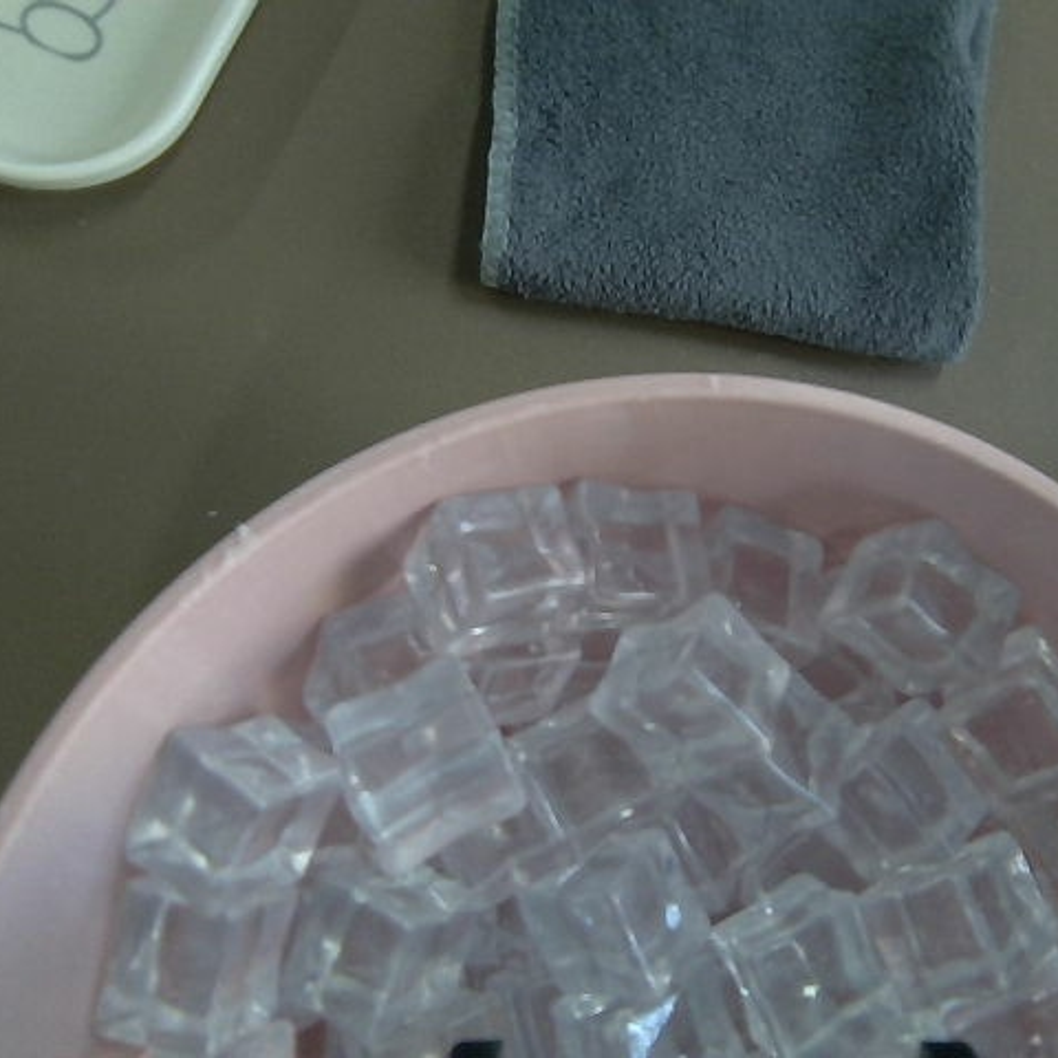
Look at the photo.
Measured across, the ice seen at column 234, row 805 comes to 2.8 cm.
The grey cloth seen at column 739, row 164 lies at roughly 25.0 cm from the camera.
